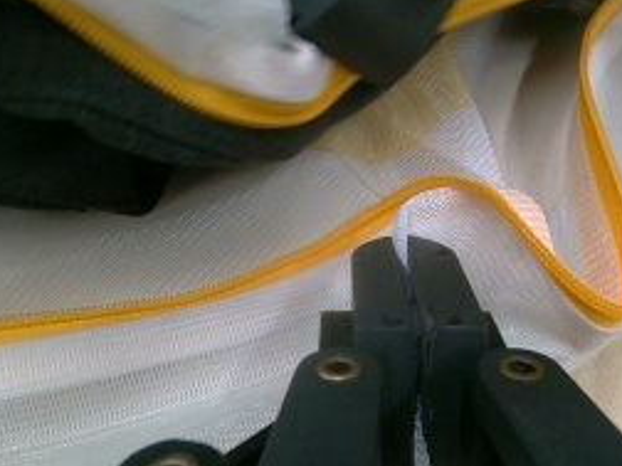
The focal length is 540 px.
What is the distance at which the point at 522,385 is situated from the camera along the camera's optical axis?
0.066 m

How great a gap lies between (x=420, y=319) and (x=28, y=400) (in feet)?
0.242

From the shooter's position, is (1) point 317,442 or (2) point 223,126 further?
(2) point 223,126

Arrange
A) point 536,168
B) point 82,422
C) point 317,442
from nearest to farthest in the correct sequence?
point 317,442 < point 82,422 < point 536,168

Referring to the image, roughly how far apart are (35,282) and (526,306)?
105mm

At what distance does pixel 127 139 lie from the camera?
0.360 ft

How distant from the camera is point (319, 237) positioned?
124 millimetres

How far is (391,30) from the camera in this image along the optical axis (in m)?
0.116

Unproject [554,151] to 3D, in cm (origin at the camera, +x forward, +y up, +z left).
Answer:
(15.4, 2.4, -7.2)

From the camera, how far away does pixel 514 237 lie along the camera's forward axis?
12.1 centimetres

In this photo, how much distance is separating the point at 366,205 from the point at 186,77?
0.050 meters

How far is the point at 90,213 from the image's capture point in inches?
4.83

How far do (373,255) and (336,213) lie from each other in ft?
0.090

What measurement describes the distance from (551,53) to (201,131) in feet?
0.382

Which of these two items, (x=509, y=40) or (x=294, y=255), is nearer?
(x=294, y=255)

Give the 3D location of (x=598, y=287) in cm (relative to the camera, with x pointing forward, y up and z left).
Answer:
(12.2, -1.3, -6.8)

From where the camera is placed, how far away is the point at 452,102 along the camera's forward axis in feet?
0.468

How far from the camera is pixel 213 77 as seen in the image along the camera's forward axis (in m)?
0.121

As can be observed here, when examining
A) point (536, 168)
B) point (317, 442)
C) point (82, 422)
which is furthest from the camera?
point (536, 168)

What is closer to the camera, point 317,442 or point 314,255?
point 317,442

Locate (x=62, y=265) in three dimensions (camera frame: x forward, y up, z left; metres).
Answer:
(0.117, -0.007, 0.052)

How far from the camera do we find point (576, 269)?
5.05 inches

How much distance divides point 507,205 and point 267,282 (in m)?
0.059
